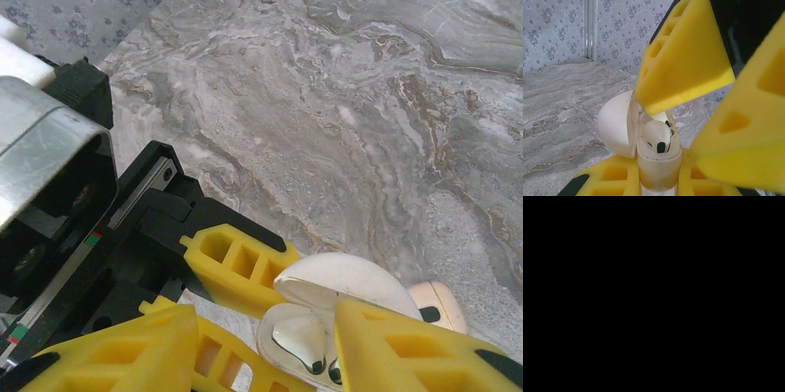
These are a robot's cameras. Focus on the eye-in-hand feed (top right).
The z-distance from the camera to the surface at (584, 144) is 32.7 centimeters.
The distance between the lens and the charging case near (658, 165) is 6.2 centimeters.
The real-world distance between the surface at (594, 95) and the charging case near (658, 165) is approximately 46.0 centimeters.
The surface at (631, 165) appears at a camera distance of 6.7 centimeters.
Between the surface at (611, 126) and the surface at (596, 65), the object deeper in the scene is the surface at (596, 65).
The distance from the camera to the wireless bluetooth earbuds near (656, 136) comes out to 6.8 centimeters.
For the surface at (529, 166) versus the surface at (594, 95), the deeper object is the surface at (594, 95).
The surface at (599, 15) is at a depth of 70.1 centimeters.
